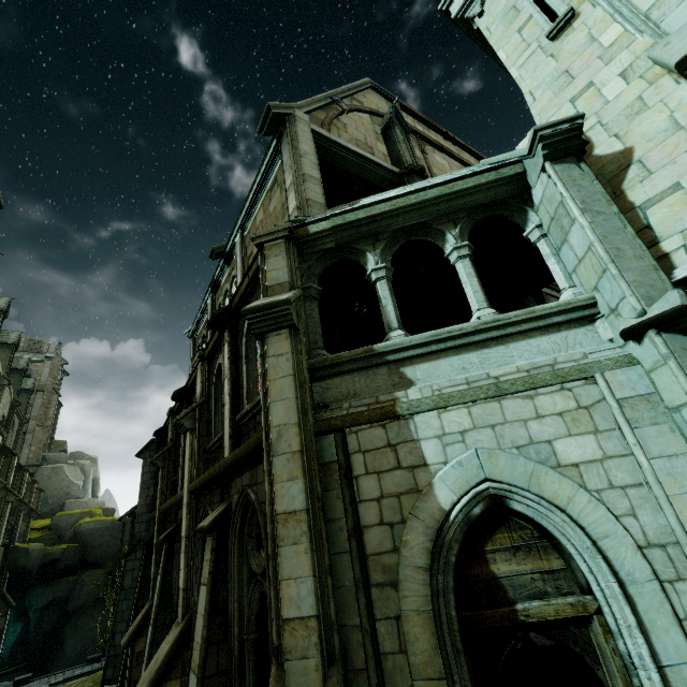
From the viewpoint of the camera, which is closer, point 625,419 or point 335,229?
point 625,419

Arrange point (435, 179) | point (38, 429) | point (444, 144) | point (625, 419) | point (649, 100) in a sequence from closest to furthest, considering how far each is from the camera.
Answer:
point (625, 419), point (649, 100), point (435, 179), point (444, 144), point (38, 429)

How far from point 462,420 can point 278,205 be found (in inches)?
325

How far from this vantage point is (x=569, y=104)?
19.4 ft

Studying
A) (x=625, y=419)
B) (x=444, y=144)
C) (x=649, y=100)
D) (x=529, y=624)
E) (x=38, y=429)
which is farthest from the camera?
(x=38, y=429)

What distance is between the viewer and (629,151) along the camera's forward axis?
16.3 feet

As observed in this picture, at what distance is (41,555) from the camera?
2861 cm

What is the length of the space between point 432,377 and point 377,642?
10.1 ft

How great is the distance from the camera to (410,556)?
3.83 m

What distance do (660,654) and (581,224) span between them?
465 centimetres

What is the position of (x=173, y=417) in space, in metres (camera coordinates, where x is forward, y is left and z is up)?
(13.40, 6.64, -2.87)

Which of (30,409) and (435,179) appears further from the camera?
(30,409)

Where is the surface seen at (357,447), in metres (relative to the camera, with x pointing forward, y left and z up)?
(4.47, -0.19, -1.35)

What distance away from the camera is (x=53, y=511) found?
3862 cm

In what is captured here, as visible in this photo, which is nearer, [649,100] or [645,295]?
[645,295]

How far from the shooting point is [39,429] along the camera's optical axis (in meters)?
42.4

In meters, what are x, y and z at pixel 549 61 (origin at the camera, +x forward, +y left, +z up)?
(6.43, -3.85, 5.27)

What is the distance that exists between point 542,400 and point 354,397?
2399 millimetres

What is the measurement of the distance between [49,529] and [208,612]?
41.8 meters

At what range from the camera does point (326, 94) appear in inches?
453

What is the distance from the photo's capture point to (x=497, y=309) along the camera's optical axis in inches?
383

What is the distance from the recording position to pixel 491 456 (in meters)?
4.06

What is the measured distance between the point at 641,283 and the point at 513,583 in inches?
147
